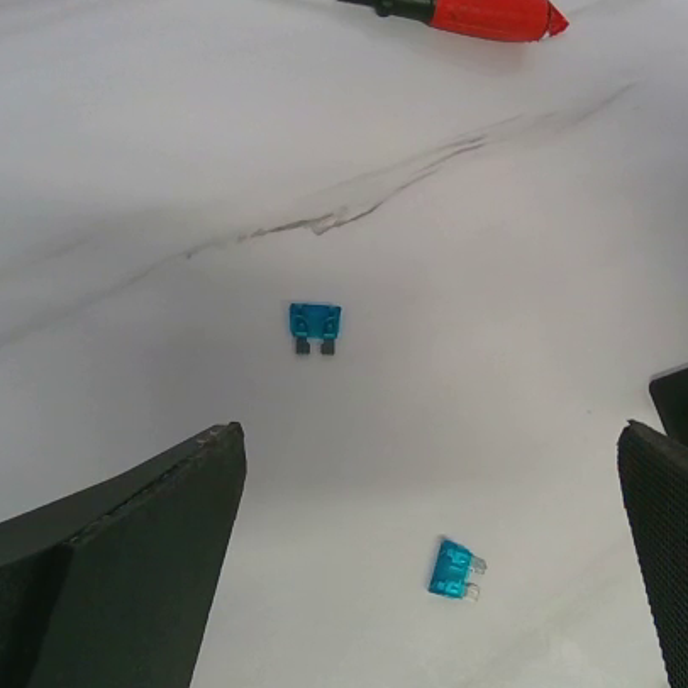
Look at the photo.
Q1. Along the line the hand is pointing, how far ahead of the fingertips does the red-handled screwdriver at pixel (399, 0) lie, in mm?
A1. 221 mm

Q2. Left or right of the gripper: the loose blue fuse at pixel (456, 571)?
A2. right

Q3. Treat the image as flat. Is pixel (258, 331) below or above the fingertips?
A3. above

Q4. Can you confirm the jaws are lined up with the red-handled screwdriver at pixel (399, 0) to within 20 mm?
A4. yes

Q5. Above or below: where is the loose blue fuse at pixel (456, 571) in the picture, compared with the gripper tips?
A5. below

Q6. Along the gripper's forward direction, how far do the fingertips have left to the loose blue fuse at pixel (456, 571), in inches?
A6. 0.4 in

